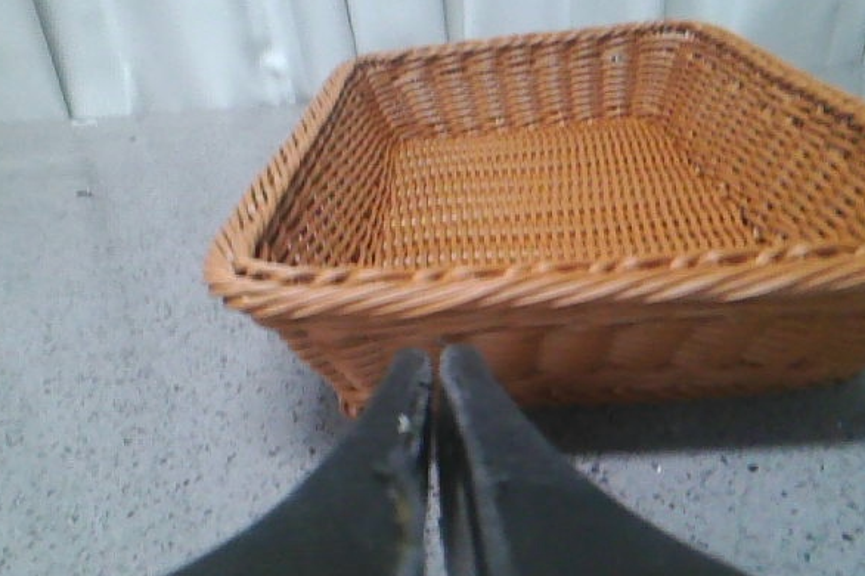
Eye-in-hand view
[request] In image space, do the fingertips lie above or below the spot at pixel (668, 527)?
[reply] above
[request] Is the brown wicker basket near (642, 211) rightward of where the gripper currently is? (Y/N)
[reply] Y
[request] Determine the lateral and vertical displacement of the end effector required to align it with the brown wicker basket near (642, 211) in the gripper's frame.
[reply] 0.107 m right; 0.045 m down
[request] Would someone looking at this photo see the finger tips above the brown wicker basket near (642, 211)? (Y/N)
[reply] N
